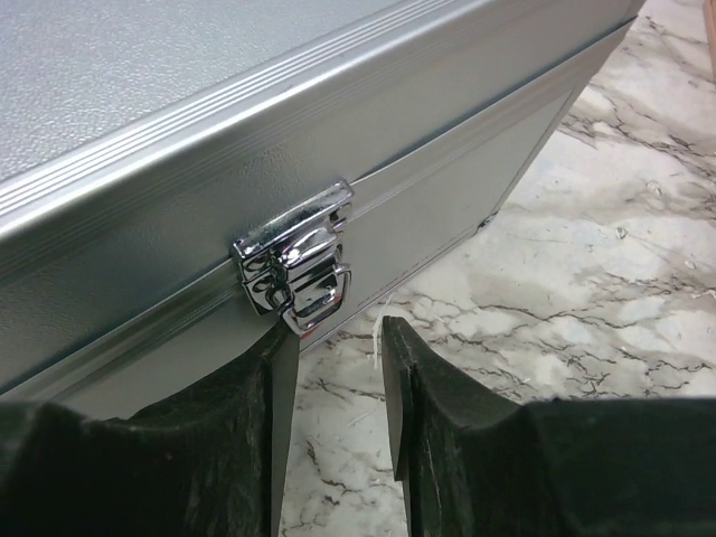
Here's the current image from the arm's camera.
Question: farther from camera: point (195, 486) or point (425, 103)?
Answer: Point (425, 103)

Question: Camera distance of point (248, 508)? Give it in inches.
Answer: ~3.0 inches

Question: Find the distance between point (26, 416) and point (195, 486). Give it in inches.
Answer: ~1.1 inches

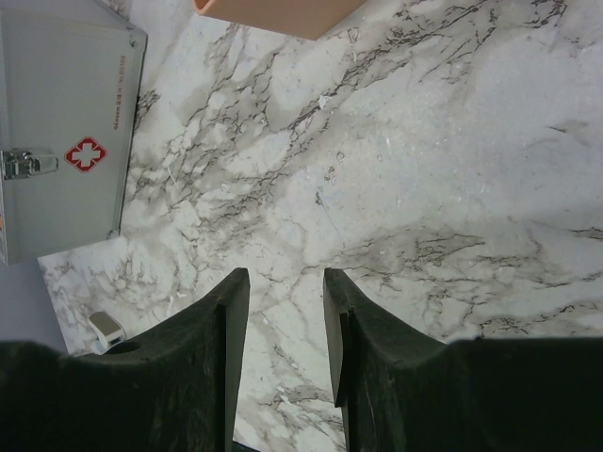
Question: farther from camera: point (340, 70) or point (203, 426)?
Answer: Point (340, 70)

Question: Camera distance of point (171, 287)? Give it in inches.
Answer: ~16.5 inches

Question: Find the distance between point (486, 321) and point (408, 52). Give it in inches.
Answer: ~6.2 inches

